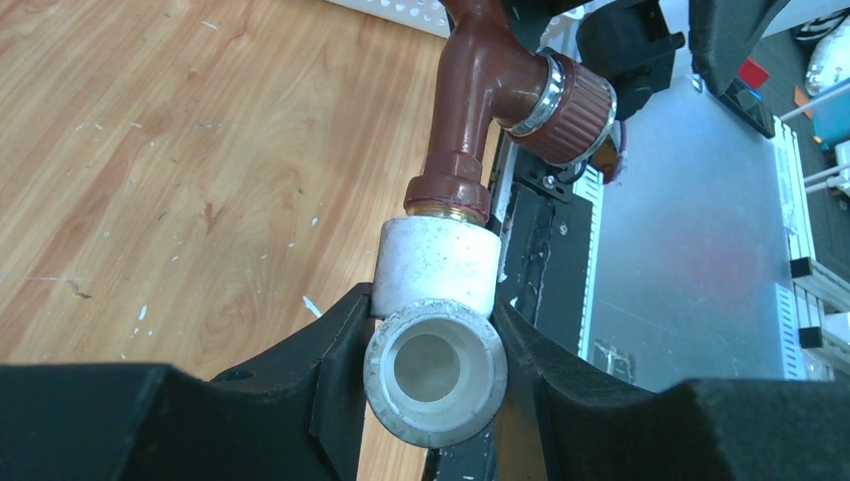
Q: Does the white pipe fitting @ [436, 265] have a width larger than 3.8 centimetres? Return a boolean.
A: False
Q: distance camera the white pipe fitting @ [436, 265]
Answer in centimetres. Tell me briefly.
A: Relative to the camera, the white pipe fitting @ [436, 265] sits at a depth of 11.5 centimetres.
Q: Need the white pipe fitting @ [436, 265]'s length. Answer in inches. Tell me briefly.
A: In real life, the white pipe fitting @ [436, 265] is about 2.2 inches long.
